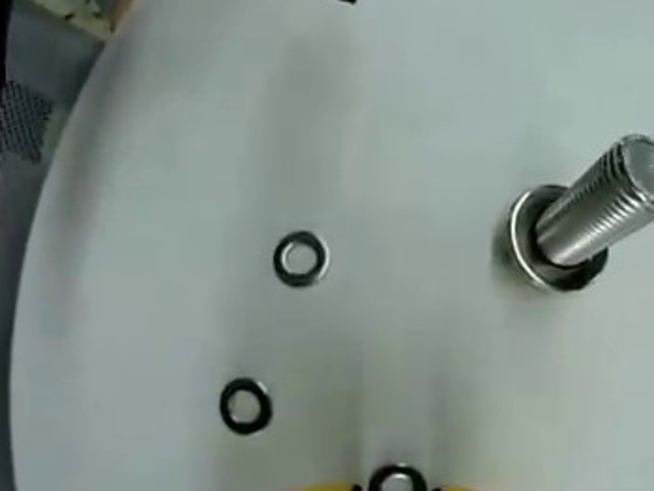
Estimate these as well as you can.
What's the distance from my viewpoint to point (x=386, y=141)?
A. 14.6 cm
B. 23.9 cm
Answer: A. 14.6 cm
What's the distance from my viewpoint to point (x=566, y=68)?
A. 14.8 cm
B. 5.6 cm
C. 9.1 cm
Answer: A. 14.8 cm
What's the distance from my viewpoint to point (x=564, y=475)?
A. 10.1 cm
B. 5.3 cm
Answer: A. 10.1 cm
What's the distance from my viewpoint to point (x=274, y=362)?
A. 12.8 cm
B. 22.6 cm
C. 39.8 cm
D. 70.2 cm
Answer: A. 12.8 cm
